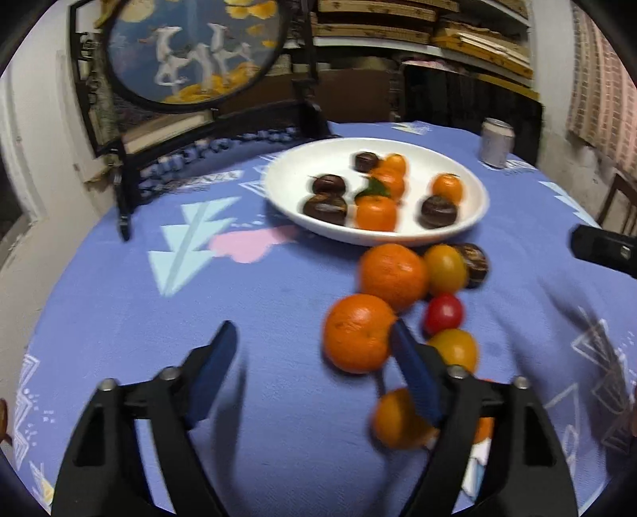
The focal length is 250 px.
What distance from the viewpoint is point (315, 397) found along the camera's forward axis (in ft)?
0.415

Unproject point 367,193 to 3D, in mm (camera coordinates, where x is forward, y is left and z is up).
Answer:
(206, -45, 58)

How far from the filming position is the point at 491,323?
0.481 feet

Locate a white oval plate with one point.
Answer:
(278, 186)

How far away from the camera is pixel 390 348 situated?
114 millimetres

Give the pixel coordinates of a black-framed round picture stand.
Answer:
[186, 52]

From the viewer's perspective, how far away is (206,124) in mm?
313

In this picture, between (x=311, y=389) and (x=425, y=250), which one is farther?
(x=425, y=250)

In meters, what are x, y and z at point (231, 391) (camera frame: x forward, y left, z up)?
(0.130, 0.052, -0.082)

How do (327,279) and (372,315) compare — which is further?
(327,279)

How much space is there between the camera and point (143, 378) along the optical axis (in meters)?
0.132

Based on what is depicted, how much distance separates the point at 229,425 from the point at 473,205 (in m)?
0.291

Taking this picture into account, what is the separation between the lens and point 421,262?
153mm

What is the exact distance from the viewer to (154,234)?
0.847ft

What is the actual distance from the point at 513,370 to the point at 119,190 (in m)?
0.471

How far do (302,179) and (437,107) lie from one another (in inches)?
96.83

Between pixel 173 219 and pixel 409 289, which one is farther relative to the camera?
pixel 173 219

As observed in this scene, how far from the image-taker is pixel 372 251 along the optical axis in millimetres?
157

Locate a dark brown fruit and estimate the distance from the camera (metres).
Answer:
(475, 261), 0.166 metres

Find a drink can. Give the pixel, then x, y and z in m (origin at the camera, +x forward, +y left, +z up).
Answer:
(497, 143), at (0.320, -0.334, 0.213)

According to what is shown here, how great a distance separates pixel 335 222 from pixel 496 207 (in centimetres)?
23.0

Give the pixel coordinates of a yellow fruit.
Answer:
(445, 268)
